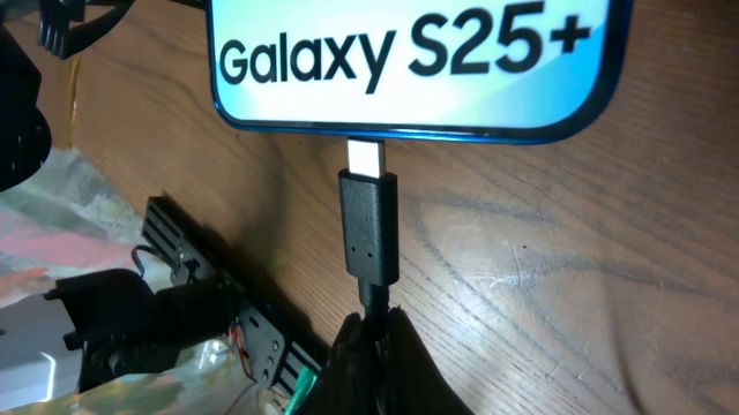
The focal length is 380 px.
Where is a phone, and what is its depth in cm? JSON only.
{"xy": [478, 70], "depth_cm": 5.4}
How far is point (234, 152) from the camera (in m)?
0.422
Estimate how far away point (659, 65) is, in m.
0.204
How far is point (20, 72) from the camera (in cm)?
15.4
